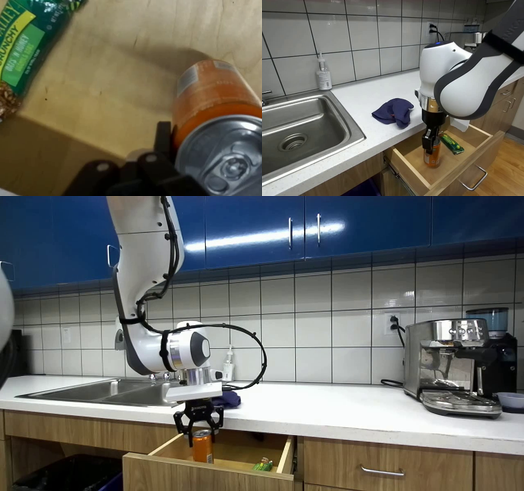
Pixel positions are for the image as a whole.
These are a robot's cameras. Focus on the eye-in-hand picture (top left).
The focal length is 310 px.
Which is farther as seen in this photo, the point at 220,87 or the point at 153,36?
the point at 153,36

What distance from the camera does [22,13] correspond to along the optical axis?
24.0 centimetres

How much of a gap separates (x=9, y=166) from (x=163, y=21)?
19.2cm

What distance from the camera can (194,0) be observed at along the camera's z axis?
0.237 metres

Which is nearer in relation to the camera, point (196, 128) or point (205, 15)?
point (196, 128)

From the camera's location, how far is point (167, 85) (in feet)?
0.850

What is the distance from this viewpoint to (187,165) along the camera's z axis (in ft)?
0.454

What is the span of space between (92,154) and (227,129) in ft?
0.571

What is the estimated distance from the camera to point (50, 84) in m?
0.277

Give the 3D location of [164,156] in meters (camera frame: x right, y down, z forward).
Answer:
(0.014, 0.024, 0.124)

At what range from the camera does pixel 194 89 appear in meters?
0.170

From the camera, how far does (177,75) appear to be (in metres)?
0.255

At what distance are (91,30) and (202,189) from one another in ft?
0.628

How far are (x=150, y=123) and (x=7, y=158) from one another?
0.136 m

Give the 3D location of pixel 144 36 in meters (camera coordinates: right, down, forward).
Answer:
(0.011, -0.050, 0.251)

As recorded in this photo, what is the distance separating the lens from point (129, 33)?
9.95 inches
